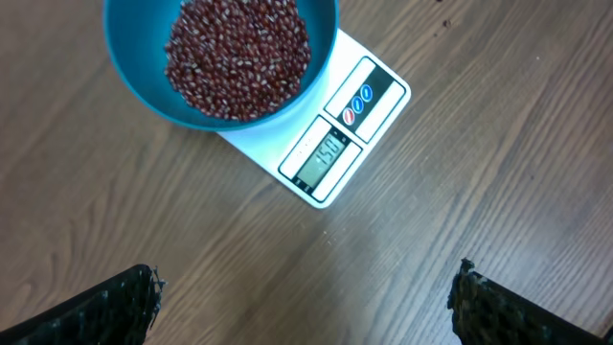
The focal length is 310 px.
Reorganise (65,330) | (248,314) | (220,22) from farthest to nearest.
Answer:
1. (248,314)
2. (220,22)
3. (65,330)

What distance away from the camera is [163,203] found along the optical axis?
1.040ft

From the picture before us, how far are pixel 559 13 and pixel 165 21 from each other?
396mm

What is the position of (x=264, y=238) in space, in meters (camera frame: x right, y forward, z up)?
(-0.044, 0.315, -0.066)

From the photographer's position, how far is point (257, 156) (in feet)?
0.98

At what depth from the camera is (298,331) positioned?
31.2 centimetres

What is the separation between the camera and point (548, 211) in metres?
0.32

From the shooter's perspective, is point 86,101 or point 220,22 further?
point 86,101

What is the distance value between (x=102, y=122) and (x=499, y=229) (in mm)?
424

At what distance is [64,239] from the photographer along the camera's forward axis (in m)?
0.32

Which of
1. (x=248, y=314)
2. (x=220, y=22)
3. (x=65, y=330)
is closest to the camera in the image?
(x=65, y=330)

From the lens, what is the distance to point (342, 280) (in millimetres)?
314

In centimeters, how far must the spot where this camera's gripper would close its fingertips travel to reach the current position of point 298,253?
22.5

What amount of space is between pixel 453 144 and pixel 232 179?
0.23 metres

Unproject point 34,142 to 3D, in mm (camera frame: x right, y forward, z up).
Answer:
(-285, 320, 32)

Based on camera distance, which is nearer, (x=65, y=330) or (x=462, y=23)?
(x=65, y=330)

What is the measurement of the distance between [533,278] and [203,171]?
13.93 inches

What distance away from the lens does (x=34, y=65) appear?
32.3 cm

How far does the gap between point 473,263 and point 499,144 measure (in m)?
0.12

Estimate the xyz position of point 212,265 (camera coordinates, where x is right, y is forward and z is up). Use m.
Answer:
(-0.097, 0.314, -0.094)

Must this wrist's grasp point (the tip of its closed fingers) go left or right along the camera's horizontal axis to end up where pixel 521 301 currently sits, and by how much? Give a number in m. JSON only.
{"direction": "right", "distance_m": 0.051}

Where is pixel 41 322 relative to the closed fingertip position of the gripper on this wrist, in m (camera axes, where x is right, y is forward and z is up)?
(-0.051, -0.035, 0.005)

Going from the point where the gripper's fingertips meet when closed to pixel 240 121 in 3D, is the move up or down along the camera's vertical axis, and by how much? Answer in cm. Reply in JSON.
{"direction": "up", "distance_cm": 7.9}

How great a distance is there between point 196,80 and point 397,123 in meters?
0.20

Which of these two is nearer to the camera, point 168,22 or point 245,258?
point 168,22

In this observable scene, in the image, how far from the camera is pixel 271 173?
0.982 feet

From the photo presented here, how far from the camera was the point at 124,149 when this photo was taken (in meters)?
0.32
